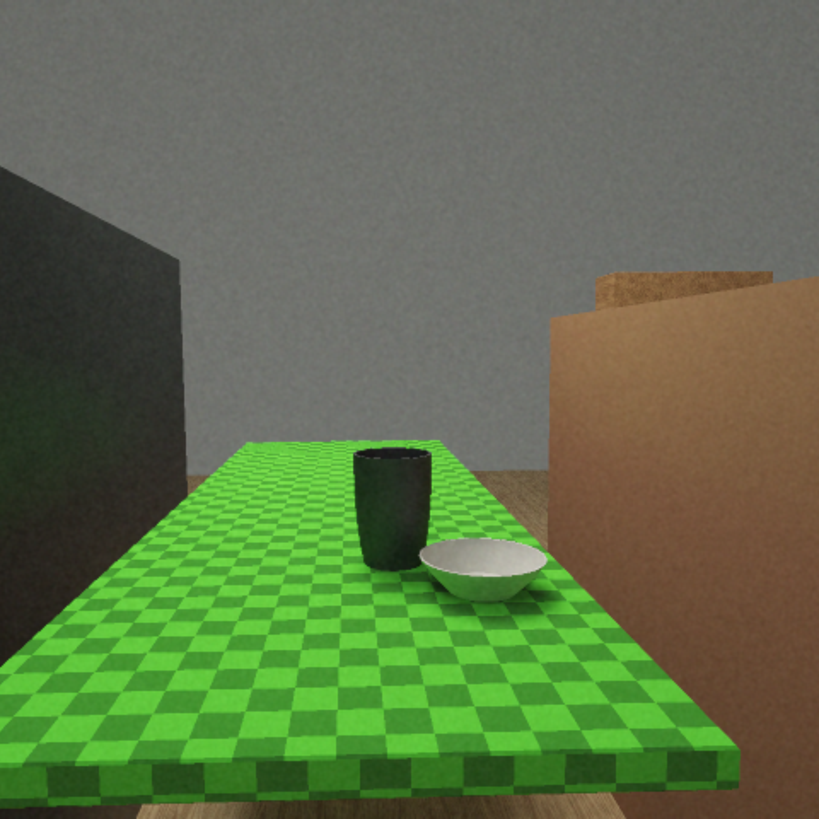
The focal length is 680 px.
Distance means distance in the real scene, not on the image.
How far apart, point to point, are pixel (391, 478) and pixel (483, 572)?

About 14.6 centimeters

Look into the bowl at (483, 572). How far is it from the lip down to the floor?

About 3.2 centimeters

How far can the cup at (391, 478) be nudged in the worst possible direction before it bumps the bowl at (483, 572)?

About 2.4 centimeters

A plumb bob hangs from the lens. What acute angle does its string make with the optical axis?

About 85 degrees

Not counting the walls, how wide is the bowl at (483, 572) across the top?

About 12.8 centimeters

